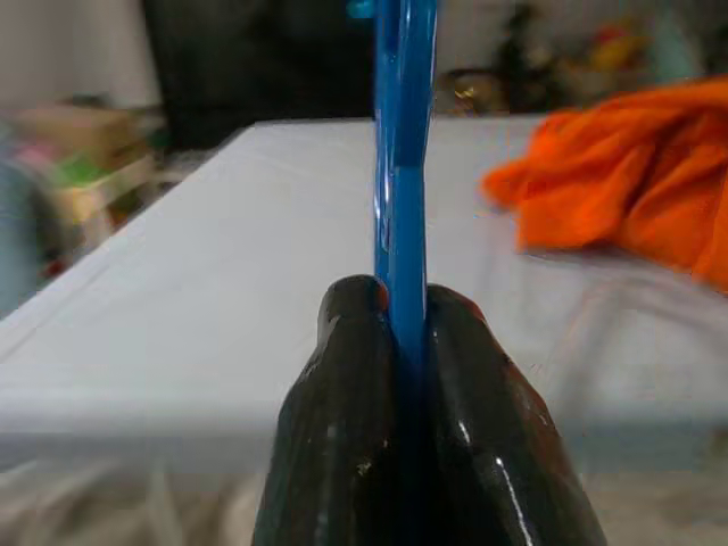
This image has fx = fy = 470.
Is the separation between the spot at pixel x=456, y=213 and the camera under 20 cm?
nope
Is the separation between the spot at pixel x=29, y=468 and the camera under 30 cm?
yep
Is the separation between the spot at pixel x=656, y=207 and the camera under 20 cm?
nope
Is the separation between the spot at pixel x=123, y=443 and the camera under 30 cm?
yep
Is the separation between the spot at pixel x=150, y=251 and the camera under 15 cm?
nope
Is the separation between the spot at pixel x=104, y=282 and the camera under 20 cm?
nope
